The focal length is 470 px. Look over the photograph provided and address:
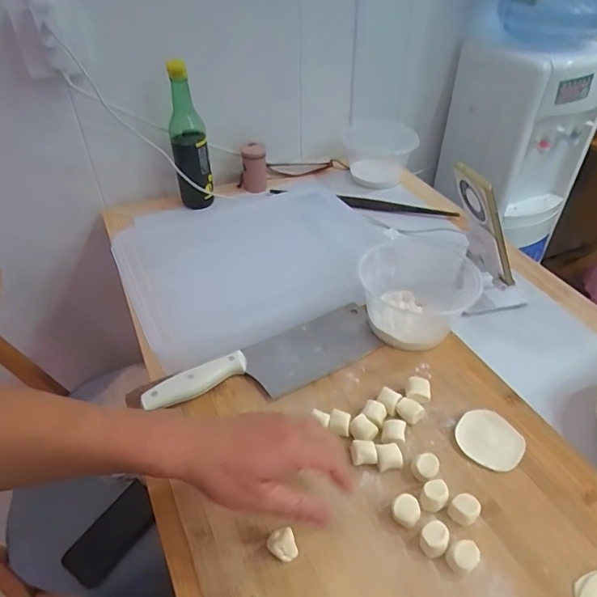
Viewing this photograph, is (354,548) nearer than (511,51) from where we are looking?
Yes

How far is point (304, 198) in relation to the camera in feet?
2.593

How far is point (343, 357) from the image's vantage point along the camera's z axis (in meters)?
0.548

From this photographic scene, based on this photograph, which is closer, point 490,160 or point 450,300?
point 450,300

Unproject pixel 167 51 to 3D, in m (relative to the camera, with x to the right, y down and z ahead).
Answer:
(-0.176, -0.334, 0.633)

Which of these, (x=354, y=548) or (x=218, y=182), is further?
(x=218, y=182)

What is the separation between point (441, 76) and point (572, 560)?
3.890 feet

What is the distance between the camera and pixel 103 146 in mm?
708

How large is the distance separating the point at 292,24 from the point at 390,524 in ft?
2.513

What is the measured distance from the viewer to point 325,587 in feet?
1.230

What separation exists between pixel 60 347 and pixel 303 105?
69.7 cm

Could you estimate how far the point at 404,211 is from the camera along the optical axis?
2.803 ft

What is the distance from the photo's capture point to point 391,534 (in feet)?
1.337

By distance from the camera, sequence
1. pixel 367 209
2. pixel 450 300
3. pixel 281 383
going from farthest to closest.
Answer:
pixel 367 209 → pixel 450 300 → pixel 281 383

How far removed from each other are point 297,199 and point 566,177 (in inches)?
36.41

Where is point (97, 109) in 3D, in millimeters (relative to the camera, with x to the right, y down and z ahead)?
(-283, -265, 659)

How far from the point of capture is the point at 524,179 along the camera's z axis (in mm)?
1262

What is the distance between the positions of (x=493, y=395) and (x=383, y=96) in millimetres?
881

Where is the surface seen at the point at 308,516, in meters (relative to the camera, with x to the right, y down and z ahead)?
(0.007, 0.160, 0.345)

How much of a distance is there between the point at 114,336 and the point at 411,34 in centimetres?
95.8

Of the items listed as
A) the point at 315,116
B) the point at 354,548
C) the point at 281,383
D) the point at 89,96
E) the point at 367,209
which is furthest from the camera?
the point at 315,116

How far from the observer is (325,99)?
3.343ft

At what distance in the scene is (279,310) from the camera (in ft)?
2.945
